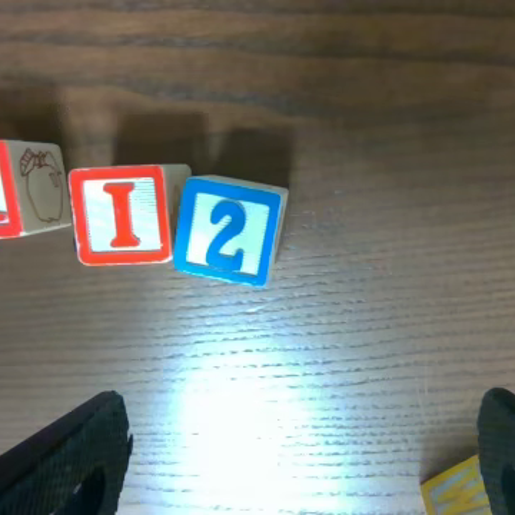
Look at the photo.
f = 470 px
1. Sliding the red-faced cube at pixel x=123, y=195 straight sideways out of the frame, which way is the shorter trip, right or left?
left
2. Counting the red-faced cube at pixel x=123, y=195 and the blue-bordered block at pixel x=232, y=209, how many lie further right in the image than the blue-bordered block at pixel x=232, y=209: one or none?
none
